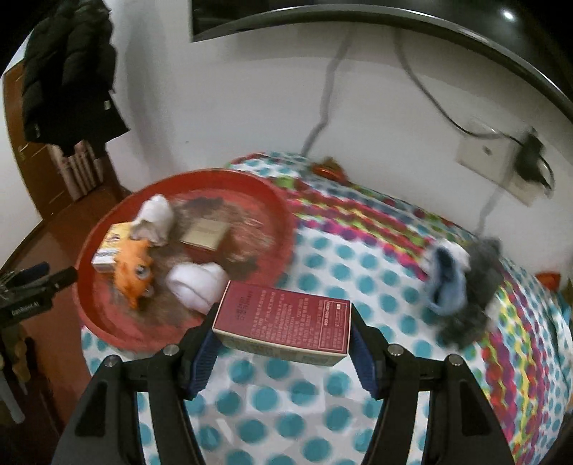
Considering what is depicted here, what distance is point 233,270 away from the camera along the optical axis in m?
0.259

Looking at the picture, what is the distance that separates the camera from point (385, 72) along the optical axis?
240 millimetres

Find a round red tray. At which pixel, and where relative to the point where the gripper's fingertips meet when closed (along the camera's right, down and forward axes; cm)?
(279, 211), offset (-0.5, -8.5, 17.1)

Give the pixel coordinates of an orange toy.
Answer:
(134, 267)

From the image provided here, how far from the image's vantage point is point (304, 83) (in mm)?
331

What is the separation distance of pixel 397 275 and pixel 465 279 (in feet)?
0.300

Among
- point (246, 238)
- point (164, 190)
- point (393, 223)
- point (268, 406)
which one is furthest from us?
point (164, 190)

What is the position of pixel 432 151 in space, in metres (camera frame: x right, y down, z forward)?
(0.250, -0.159, 0.279)

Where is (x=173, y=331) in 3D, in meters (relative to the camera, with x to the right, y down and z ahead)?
(-0.115, 0.089, 0.200)

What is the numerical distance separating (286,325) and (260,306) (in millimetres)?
15

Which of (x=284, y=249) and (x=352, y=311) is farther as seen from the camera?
(x=284, y=249)

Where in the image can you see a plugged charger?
(530, 165)

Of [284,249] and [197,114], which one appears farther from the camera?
[197,114]

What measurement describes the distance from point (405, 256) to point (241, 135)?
1.527 ft

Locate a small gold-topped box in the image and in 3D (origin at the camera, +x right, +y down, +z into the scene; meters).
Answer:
(206, 233), at (-0.087, -0.016, 0.241)

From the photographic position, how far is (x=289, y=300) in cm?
10.1

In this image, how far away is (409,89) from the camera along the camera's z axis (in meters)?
0.236

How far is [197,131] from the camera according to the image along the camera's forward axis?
584 mm

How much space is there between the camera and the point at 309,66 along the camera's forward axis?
0.988 feet

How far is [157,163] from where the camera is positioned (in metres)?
0.870

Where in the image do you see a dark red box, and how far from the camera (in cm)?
(283,318), 9.5 cm

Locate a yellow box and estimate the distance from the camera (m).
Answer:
[109, 247], 0.243 m

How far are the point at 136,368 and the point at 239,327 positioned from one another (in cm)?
5.0
